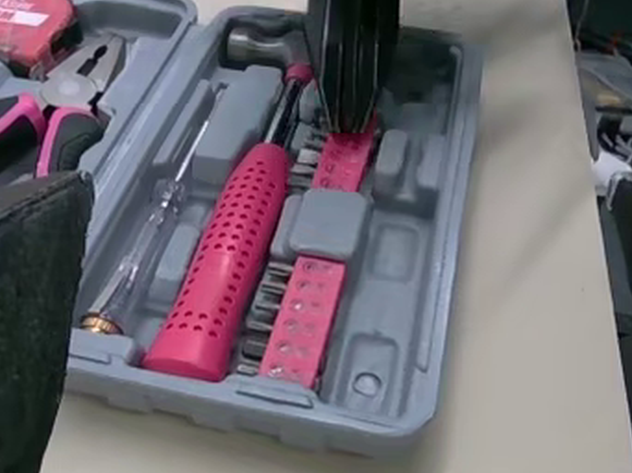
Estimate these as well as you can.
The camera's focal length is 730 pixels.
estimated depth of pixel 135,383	20.4 centimetres.
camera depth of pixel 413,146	28.5 centimetres.
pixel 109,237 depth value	24.4 centimetres.
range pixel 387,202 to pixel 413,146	2.8 centimetres.
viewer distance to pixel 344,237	24.4 centimetres.
